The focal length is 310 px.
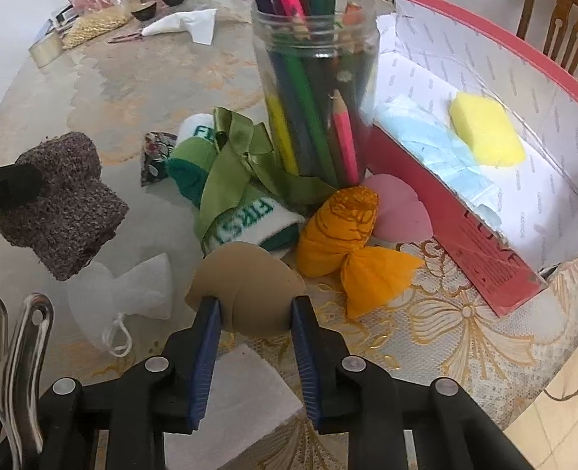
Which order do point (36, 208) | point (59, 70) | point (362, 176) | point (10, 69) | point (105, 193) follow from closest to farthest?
point (36, 208), point (105, 193), point (362, 176), point (59, 70), point (10, 69)

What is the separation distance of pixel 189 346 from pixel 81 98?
0.448m

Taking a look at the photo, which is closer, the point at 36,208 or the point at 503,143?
the point at 36,208

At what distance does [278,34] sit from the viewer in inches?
4.20

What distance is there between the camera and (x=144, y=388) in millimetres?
63

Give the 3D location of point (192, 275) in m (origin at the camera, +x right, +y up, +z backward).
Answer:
(-0.063, -0.027, -0.197)

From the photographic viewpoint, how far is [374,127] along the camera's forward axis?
7.18 inches

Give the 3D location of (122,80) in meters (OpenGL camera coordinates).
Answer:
(-0.231, 0.219, -0.353)

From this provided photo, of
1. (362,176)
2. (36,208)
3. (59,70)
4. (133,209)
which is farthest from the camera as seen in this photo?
(59,70)

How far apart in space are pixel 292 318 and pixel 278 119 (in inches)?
4.00

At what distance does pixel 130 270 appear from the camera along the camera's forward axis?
18.4 centimetres

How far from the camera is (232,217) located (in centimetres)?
17.5

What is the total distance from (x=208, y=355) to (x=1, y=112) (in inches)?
29.24

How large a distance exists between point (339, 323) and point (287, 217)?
0.225ft

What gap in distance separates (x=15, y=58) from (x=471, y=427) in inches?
57.29

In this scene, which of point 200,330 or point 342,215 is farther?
point 342,215

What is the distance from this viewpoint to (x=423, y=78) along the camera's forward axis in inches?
11.05

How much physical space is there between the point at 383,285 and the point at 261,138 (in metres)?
0.134

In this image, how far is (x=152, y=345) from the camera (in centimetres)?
17.4

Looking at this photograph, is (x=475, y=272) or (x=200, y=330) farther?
(x=475, y=272)

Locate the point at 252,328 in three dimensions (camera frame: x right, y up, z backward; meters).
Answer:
(-0.014, -0.037, -0.120)

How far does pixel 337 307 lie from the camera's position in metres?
0.179

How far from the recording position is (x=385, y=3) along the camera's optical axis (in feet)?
1.383
